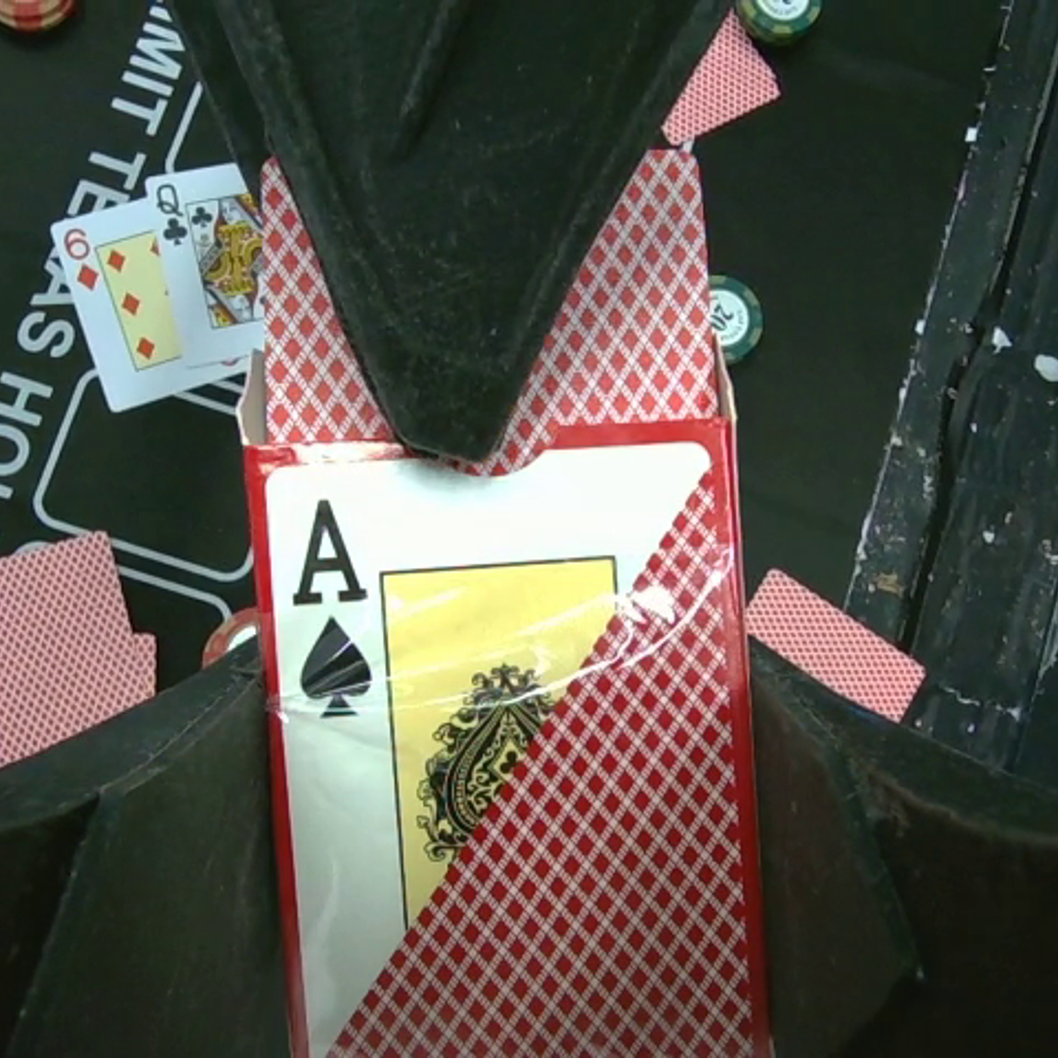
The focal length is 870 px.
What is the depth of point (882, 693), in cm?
39.0
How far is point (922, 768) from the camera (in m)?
0.081
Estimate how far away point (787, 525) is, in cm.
39.5
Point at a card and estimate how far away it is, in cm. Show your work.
Position in the image: (208, 232)
Opposite edges: (197, 171), (236, 358)
Size in pixels = sqrt((236 - 197)^2 + (358 - 171)^2) = 191 px
Actual size ≈ 8.7 cm
Distance from the camera = focal length * actual size / size in pixels = 870 * 8.7 / 191 = 39.6 cm
